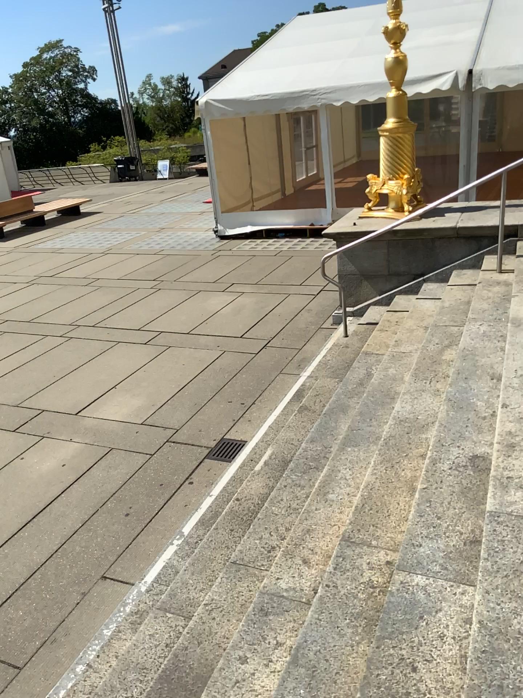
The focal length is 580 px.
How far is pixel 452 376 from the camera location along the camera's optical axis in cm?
373

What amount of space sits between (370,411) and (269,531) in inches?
46.1

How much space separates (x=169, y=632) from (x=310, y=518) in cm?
86

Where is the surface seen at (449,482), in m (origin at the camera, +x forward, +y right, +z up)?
(2.59, 0.85, -0.63)

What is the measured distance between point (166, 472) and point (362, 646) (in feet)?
8.62

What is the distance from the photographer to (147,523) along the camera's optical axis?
3852 mm

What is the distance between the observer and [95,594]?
331 centimetres

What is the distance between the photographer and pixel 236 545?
10.1 feet

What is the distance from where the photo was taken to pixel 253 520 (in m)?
3.25

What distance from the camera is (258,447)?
4.27m

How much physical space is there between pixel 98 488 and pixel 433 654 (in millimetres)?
3073

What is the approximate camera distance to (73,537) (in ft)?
12.6

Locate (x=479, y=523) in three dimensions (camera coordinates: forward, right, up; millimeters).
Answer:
(2287, 867, -720)

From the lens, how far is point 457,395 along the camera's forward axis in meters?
3.40

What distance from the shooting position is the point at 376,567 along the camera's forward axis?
93.1 inches

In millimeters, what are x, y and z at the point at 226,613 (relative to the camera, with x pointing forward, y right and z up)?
(2555, -151, -1202)

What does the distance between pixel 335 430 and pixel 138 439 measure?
6.37 feet

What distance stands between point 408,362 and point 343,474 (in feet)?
4.59
